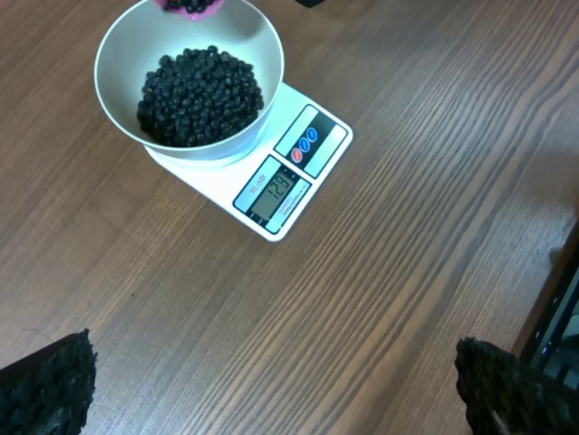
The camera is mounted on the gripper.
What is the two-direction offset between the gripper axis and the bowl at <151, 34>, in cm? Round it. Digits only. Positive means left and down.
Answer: 13, -7
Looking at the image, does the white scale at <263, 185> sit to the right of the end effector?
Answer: No
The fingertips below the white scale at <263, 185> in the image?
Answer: Yes
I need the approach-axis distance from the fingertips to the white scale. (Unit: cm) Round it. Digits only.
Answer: 31
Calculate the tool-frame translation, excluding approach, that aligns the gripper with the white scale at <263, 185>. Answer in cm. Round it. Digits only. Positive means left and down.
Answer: 2, 8
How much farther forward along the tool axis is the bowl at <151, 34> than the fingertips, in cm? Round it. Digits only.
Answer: 35
